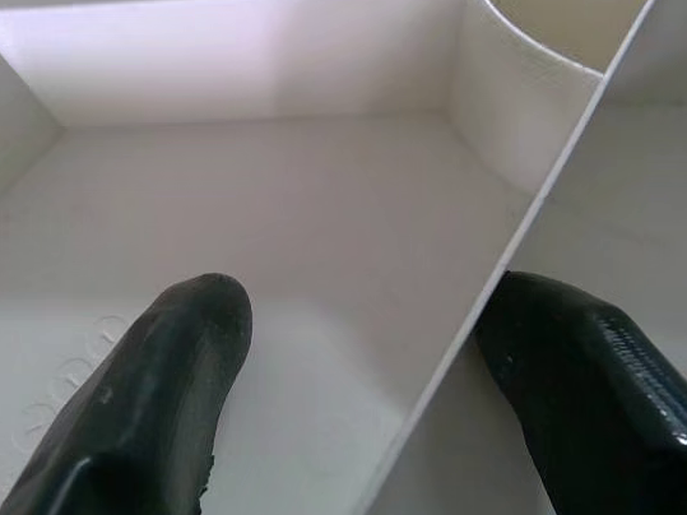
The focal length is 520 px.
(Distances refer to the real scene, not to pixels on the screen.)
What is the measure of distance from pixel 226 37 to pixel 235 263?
0.061m

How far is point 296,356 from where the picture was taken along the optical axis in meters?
0.102

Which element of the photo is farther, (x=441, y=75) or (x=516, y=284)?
(x=441, y=75)

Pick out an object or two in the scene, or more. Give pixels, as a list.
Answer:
- thin rib [463,333]

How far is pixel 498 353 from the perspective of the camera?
0.089m

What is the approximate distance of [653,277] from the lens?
105 mm

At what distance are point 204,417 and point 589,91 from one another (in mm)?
83

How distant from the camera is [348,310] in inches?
4.20

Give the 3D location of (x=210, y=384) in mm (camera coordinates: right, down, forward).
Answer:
(-19, 18, 74)

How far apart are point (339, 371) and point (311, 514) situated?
0.085ft

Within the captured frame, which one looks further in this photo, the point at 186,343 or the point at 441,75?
the point at 441,75

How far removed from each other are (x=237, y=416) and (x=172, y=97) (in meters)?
0.100

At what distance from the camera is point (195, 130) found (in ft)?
0.508

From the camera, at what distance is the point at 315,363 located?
100mm

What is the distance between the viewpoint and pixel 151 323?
0.071 m

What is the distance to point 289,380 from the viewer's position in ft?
0.323

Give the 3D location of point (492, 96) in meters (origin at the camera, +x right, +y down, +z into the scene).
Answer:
(0.033, -0.036, 0.117)
